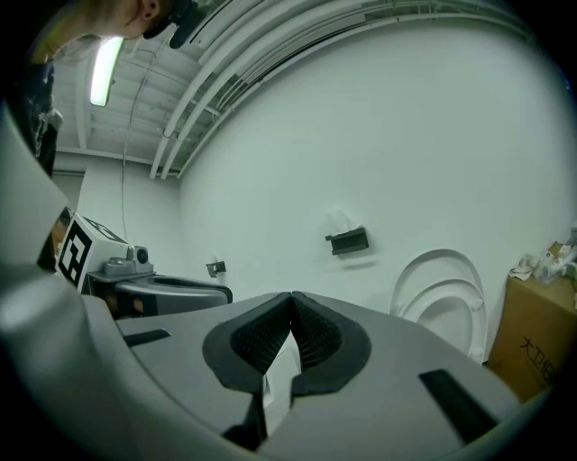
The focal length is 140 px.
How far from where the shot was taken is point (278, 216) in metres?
0.82

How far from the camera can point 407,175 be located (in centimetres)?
46.9

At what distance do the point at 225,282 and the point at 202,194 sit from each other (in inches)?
38.92

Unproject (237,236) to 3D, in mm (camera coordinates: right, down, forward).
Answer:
(-404, 67, 1026)

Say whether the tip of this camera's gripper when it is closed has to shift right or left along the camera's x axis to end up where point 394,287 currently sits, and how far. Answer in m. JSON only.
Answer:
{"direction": "right", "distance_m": 0.359}

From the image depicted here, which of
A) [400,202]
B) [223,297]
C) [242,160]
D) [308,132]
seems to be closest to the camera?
[223,297]

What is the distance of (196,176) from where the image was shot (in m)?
1.48

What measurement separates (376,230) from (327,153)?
0.46 metres

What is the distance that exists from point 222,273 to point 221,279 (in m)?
0.07

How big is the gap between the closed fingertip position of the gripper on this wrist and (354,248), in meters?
0.52

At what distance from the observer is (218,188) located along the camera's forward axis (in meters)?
1.17

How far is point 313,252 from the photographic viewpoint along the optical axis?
71.1 cm

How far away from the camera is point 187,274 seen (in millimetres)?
1680

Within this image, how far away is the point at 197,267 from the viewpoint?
1.46 m

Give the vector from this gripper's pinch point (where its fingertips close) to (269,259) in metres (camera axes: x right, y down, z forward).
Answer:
(-0.123, 0.155, 0.758)

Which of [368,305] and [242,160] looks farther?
[242,160]

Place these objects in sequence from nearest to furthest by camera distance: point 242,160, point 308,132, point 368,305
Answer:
point 368,305 → point 308,132 → point 242,160

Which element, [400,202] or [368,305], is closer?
[400,202]

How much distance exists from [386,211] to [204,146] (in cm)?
199.1

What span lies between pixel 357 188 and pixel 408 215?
0.860ft

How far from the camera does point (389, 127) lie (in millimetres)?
486

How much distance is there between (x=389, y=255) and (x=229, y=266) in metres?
1.14

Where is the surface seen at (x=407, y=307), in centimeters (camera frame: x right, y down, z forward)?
(35.5, 24.1, 29.9)

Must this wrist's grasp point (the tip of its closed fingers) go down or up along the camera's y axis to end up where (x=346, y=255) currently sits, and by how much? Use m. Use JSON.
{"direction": "down", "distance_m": 0.080}

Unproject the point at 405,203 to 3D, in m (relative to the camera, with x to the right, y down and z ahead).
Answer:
(0.505, -0.108, 0.484)

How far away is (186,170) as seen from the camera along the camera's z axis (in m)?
1.71

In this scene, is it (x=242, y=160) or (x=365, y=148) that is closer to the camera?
(x=365, y=148)
